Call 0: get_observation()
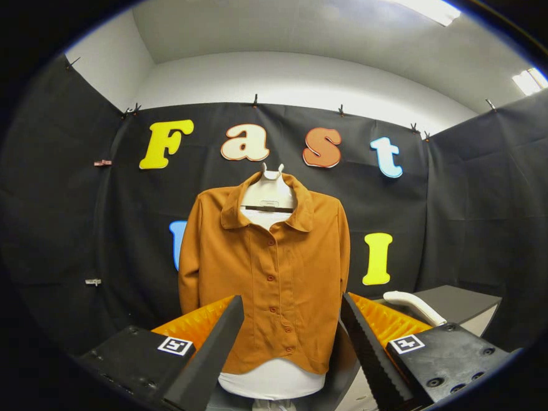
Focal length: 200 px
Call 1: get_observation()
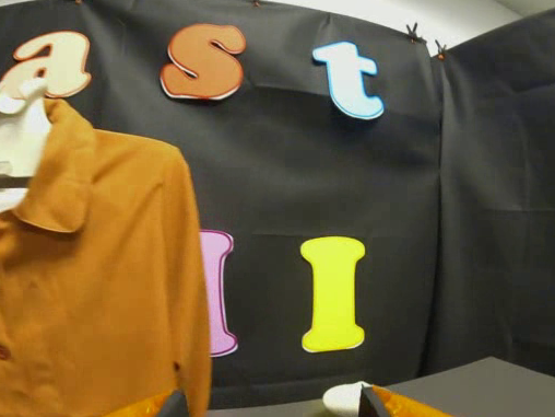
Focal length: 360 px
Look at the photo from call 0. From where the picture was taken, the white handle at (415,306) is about 390 millimeters away.
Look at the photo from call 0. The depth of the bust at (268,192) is 512 millimeters.
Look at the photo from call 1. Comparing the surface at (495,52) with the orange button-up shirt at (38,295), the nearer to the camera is the orange button-up shirt at (38,295).
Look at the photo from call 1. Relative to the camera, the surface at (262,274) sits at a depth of 813 millimeters.
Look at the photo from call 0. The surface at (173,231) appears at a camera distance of 851 millimeters.
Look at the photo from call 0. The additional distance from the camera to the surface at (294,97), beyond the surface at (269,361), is 771 millimeters.
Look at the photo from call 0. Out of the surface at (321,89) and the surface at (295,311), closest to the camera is the surface at (295,311).
